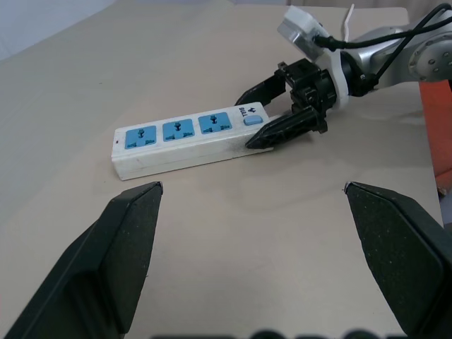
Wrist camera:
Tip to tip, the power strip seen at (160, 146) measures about 16 cm.
